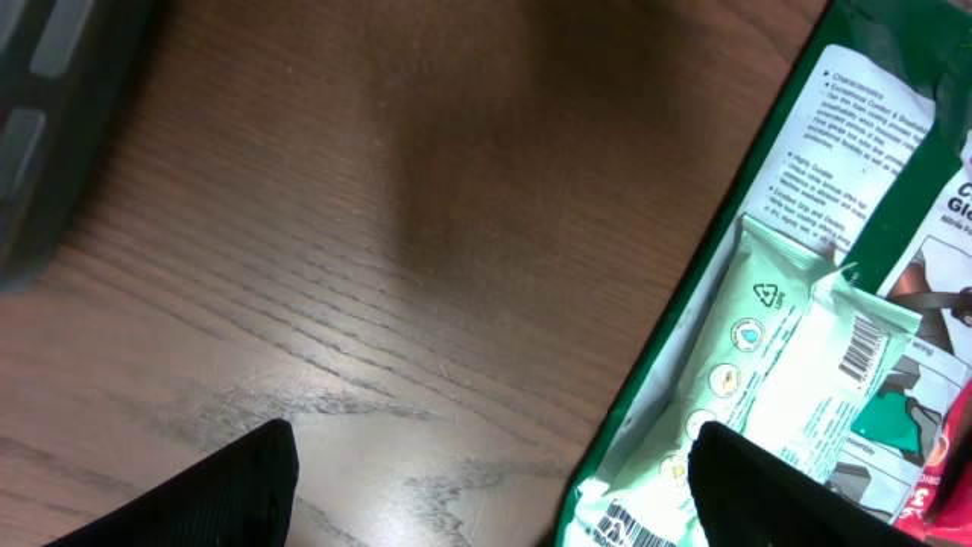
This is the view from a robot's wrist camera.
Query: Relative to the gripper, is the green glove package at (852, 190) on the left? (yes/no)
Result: no
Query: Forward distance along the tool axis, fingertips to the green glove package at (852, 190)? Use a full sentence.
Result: Counting only the direction the gripper points, the green glove package at (852, 190) is ahead of the jaw tips by 5 inches.
